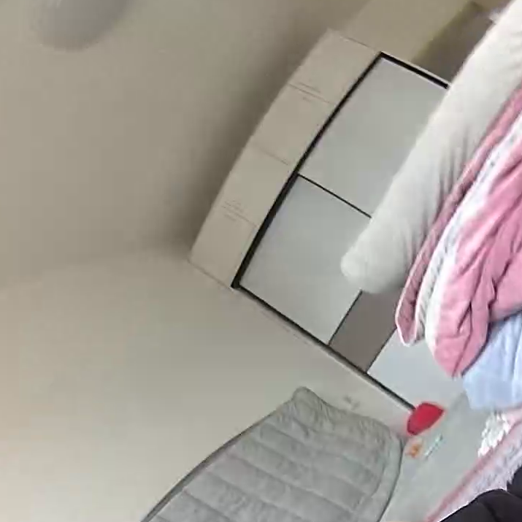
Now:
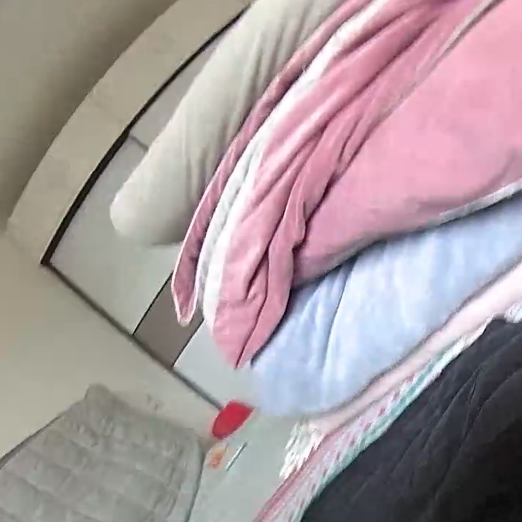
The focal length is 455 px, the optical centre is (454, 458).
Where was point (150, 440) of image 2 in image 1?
[355, 434]
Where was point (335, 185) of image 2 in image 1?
[510, 266]
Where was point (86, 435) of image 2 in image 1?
[298, 428]
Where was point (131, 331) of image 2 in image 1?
[325, 342]
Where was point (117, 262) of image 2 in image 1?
[307, 285]
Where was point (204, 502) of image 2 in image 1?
[406, 482]
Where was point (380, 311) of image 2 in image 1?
out of view
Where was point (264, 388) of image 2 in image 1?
[472, 390]
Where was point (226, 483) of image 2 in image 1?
[428, 466]
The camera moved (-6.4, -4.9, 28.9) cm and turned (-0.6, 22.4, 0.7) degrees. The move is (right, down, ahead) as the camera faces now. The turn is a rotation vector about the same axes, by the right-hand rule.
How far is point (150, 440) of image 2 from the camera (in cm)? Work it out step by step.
Match in image 1: (355, 434)
Lens distortion: too large to triangulate
Depth by eye ≈ 134.6 cm
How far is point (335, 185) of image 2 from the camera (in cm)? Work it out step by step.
Match in image 1: (510, 266)
Lens distortion: too large to triangulate
Depth by eye ≈ 38.0 cm
